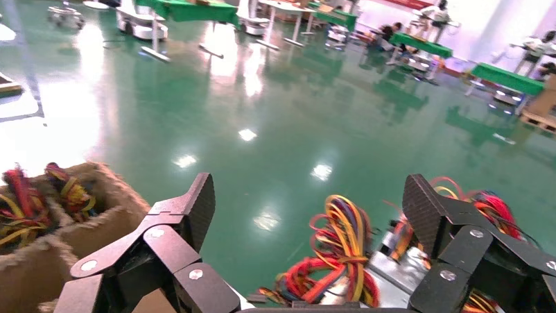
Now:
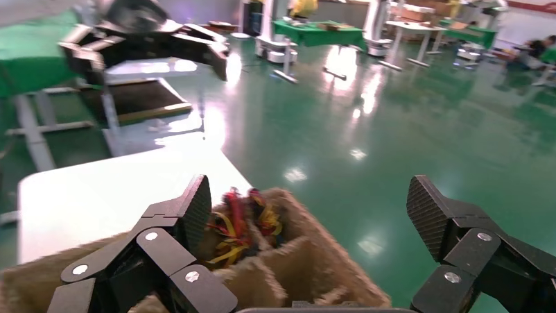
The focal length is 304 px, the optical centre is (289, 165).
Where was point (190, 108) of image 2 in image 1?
[19, 89]
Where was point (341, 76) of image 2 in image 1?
[218, 55]
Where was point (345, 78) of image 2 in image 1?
[222, 56]
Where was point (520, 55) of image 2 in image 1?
[377, 38]
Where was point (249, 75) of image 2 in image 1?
[112, 52]
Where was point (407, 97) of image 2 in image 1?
[284, 75]
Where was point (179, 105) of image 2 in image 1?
[2, 86]
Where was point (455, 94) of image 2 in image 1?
[326, 71]
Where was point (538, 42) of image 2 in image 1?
[388, 28]
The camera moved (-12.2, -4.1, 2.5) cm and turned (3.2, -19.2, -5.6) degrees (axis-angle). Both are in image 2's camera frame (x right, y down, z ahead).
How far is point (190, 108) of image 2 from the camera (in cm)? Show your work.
In image 1: (19, 89)
Lens distortion: small
Corrected for the turn = (19, 89) rotated by (-3.2, 19.2, 5.6) degrees = (171, 103)
Disparity in x = 171 − 190 = -19 px
Pixels from centre = 171 − 289 = -118 px
Depth = (focal length × move right − pixels from centre × move ahead) ÷ disparity = (304 × (-12.2) − (-118) × 2.5) ÷ (-19) = (-3708.8 − (-295)) ÷ (-19) = -3413.8 ÷ (-19) = 179.7 cm
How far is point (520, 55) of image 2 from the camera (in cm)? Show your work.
In image 1: (377, 38)
Lens distortion: small
Corrected for the turn = (377, 38) rotated by (-3.2, 19.2, 5.6) degrees = (515, 53)
Disparity in x = 515 − 520 = -5 px, too small to triangulate
Depth by eye ≈ 552.3 cm
